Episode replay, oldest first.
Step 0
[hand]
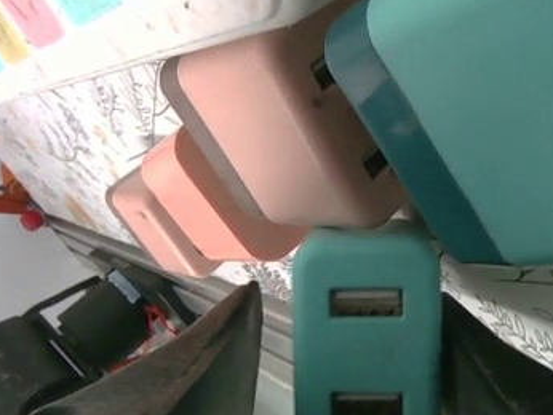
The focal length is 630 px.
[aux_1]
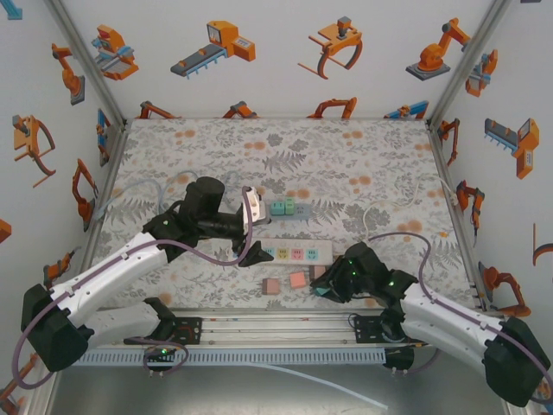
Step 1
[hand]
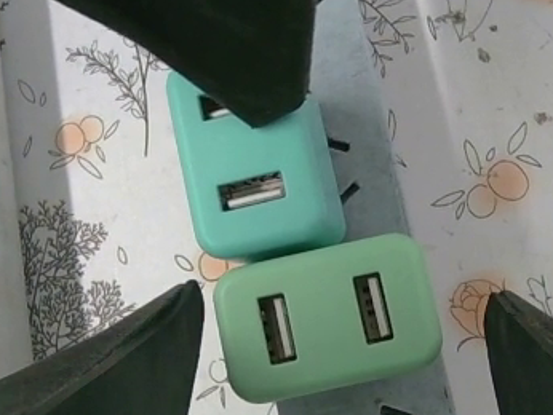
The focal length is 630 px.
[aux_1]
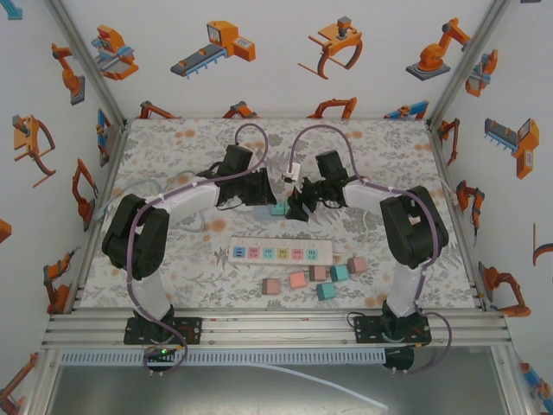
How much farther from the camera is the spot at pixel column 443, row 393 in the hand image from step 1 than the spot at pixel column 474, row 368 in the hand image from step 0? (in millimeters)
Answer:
57 millimeters.
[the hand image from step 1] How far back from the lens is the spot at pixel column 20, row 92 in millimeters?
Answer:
About 213 millimeters.
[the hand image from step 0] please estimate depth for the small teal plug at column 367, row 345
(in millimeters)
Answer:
About 110 millimeters.
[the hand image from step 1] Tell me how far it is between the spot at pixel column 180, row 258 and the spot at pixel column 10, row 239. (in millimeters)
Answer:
About 50 millimeters.
